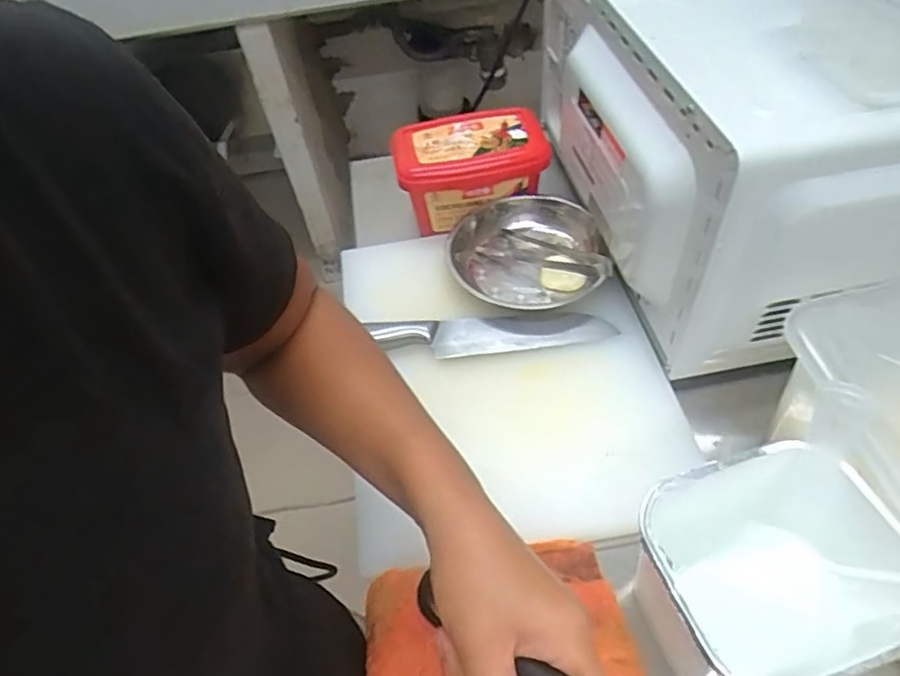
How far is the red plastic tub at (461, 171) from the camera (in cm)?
65.9
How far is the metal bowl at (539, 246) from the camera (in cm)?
60.0
